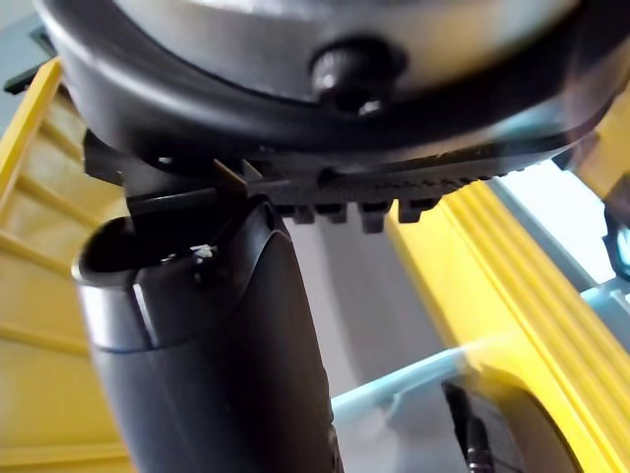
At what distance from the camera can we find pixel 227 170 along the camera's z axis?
67 mm

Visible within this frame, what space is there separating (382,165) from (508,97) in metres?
0.03

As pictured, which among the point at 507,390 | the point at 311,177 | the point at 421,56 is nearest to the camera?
the point at 421,56

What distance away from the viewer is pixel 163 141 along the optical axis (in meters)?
0.06

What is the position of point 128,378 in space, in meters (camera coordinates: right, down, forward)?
(-0.040, 0.028, 0.061)

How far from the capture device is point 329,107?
2.20 inches

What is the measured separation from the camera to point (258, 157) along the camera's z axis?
6.4cm

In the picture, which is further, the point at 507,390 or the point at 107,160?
the point at 507,390

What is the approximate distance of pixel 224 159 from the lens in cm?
6.6

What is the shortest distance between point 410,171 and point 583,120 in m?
0.04

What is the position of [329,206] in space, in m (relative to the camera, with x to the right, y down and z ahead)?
(0.003, -0.011, 0.094)

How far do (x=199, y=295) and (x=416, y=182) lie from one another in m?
0.06

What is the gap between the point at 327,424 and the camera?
0.280 feet

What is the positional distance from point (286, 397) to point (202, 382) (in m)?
0.02

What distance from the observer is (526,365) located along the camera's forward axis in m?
0.20

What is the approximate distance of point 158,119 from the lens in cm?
5.8

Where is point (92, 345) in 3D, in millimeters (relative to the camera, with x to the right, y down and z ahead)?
(-48, 22, 62)

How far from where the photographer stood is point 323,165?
2.59 inches

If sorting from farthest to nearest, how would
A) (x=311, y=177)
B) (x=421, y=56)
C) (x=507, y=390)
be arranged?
(x=507, y=390) → (x=311, y=177) → (x=421, y=56)

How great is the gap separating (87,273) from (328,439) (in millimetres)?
74
